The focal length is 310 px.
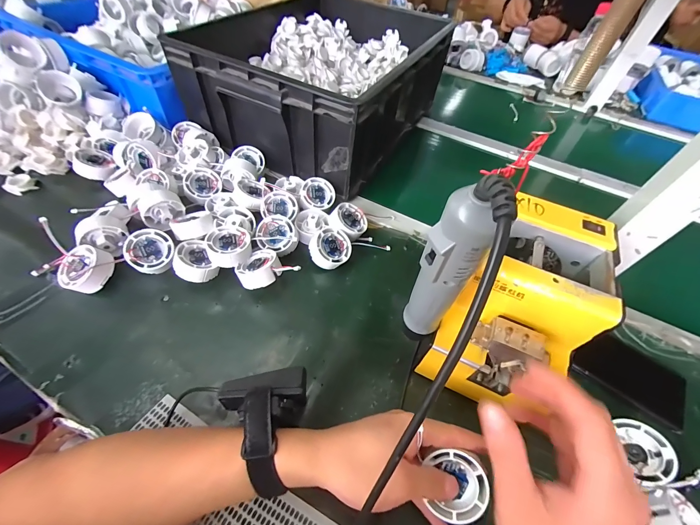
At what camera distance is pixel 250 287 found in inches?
15.10

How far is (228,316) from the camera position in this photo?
14.77 inches

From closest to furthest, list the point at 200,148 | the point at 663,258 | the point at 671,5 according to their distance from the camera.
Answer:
the point at 200,148 → the point at 671,5 → the point at 663,258

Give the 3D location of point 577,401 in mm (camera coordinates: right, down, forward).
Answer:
(135, 82, 181)

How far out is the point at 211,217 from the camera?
1.408 feet

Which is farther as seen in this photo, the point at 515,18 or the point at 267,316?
the point at 515,18

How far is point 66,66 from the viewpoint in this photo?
1.715 ft

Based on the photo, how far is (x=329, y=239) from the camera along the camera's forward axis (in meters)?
0.421

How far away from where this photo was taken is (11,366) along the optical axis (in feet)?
1.079

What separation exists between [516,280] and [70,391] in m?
0.446

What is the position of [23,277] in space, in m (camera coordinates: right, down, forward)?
(-0.420, 0.019, 0.394)

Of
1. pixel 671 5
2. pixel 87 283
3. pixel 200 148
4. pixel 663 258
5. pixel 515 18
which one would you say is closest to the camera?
pixel 87 283

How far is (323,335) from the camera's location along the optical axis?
36.7 centimetres

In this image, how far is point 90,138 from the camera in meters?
0.520

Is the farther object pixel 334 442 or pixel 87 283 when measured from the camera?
pixel 87 283

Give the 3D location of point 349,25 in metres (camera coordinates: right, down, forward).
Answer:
(-0.002, -0.563, 0.728)

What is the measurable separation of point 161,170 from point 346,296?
34.6 cm

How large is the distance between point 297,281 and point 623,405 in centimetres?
40.9

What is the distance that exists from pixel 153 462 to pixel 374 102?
1.479 ft

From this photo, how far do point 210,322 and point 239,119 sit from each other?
337 millimetres

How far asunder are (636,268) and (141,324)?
120.6cm

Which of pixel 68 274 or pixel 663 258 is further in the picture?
pixel 663 258

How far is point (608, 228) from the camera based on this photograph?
0.301 meters
